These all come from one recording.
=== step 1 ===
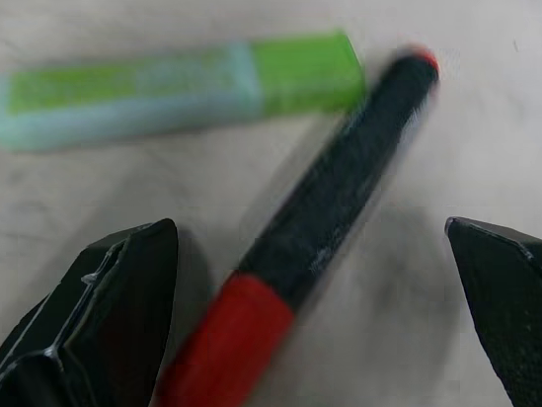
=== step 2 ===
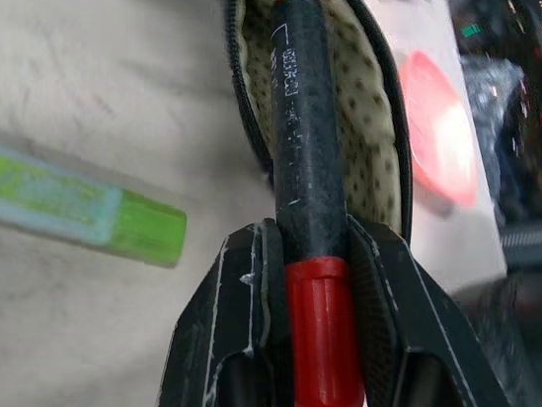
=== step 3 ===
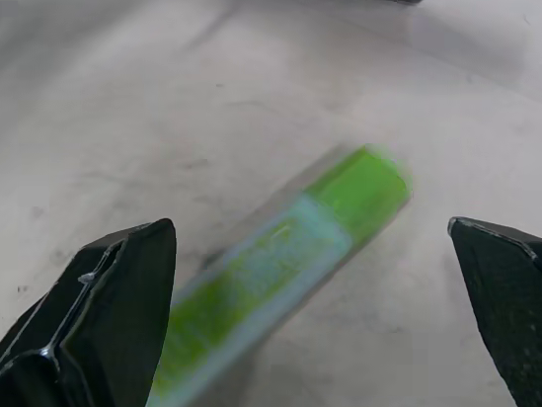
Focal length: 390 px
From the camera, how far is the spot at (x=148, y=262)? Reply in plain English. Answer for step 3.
80 millimetres or so.
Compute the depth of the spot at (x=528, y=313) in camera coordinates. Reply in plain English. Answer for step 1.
Estimated at 70 millimetres.
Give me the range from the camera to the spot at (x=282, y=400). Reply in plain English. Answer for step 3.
104 millimetres, roughly.
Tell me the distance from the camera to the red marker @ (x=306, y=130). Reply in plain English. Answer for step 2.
It's about 104 millimetres away.
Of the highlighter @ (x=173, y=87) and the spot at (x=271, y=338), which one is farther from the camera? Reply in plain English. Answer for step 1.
The more distant is the highlighter @ (x=173, y=87).
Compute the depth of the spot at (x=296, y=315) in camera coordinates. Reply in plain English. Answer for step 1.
About 88 millimetres from the camera.
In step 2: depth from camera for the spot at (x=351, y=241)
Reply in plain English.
Somewhere near 90 millimetres.
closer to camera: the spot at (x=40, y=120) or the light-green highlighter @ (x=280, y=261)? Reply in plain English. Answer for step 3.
The light-green highlighter @ (x=280, y=261), by the look of it.
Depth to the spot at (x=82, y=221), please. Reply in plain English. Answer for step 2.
The camera is 158 millimetres from the spot at (x=82, y=221).
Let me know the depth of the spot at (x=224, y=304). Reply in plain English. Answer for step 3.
It's roughly 111 millimetres from the lens.
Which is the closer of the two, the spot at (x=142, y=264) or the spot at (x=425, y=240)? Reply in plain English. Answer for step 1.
The closer one is the spot at (x=142, y=264).
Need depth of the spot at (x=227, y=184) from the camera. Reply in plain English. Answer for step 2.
Roughly 217 millimetres from the viewpoint.
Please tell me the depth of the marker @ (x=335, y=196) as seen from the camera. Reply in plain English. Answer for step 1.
Roughly 94 millimetres.
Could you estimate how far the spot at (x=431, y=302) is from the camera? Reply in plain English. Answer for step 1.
It's about 97 millimetres away.
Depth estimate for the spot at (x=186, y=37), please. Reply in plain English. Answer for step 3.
I'd say 177 millimetres.
